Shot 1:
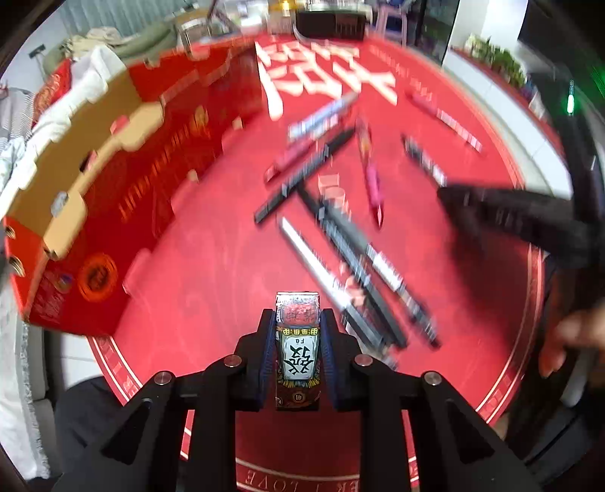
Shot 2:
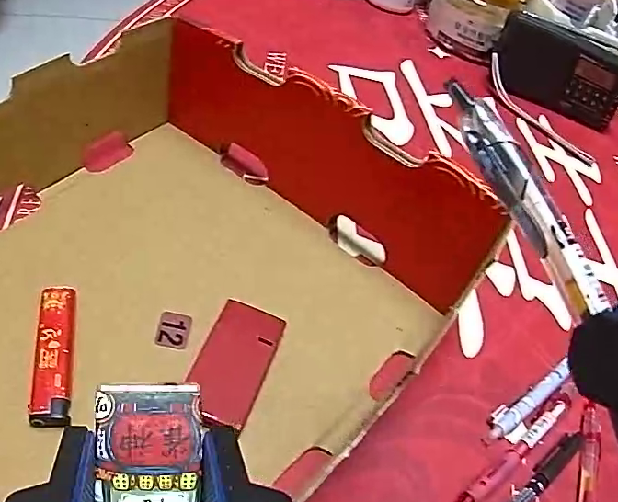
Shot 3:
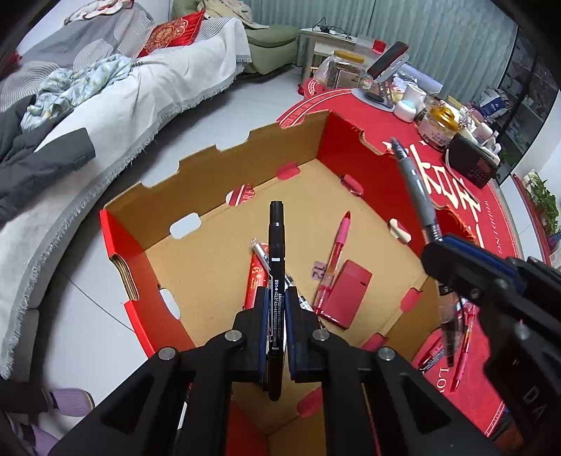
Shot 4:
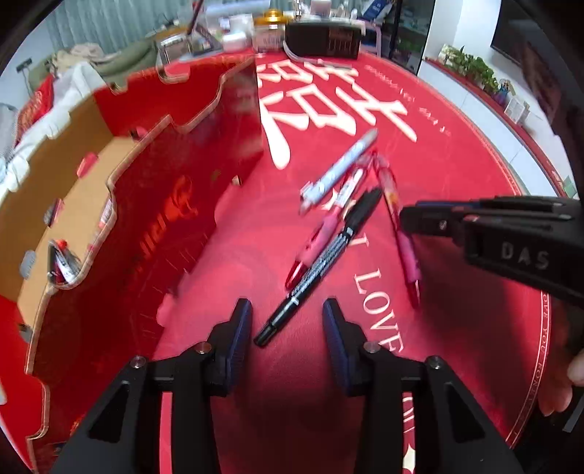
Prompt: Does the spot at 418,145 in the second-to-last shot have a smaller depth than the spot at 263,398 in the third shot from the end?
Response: no

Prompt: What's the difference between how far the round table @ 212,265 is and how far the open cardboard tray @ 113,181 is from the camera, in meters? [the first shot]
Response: 0.058m

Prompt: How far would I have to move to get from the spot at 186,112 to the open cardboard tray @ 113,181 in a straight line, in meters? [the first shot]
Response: 0.075m

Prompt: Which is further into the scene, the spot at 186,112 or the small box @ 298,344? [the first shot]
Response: the spot at 186,112

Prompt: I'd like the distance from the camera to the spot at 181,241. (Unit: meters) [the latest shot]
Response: 0.117m

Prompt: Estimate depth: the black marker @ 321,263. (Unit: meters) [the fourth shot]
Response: 0.133m

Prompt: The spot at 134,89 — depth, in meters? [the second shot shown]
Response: 0.355m

